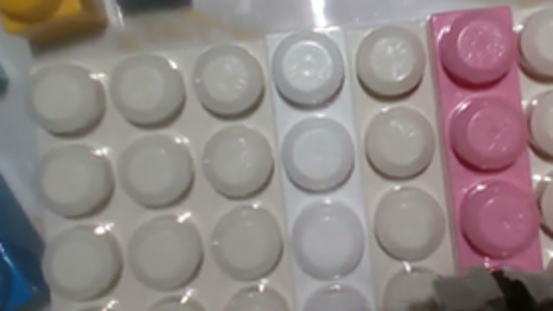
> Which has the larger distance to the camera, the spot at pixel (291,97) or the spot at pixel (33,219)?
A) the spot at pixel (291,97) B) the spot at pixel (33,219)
B
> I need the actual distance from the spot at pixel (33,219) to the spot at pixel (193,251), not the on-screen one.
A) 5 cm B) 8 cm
B
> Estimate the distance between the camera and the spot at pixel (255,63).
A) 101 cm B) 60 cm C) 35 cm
C
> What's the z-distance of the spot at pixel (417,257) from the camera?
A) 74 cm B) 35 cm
B
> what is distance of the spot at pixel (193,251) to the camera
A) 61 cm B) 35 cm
B
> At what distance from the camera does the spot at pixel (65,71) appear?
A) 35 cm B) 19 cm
A
